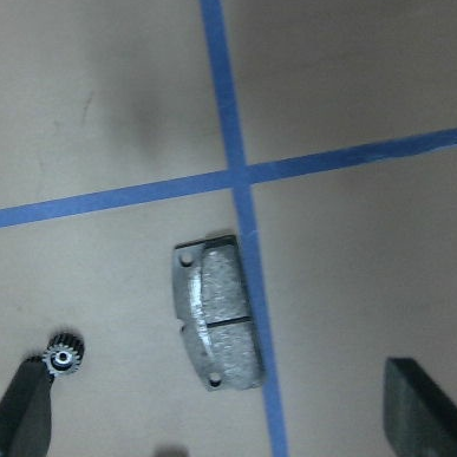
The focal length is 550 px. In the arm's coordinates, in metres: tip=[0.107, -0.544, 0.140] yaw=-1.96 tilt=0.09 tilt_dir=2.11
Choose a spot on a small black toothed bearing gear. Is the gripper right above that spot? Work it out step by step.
Small black toothed bearing gear: pixel (64, 356)
Going straight down, the gripper lands at: (209, 238)
Gap right in the image ≈ -0.084 m
Gap up in the image ≈ -0.070 m
Image right, in the arm's axes = (cos(yaw), sin(yaw)) = (cos(-1.96), sin(-1.96)) = (-0.379, -0.925)
Image up, in the arm's axes = (-sin(yaw), cos(yaw)) = (0.925, -0.379)
Move = gap right · image right + gap up · image up = -0.084 · (-0.379, -0.925) + (-0.070) · (0.925, -0.379) = (-0.033, 0.104) m
Goal = tip + move = (0.107, -0.544) + (-0.033, 0.104) = (0.074, -0.440) m
Length of the move = √((-0.033)² + 0.104²) = 0.109 m
Lined up (within 0.02 m)? 0.109 ≥ 0.02, so no
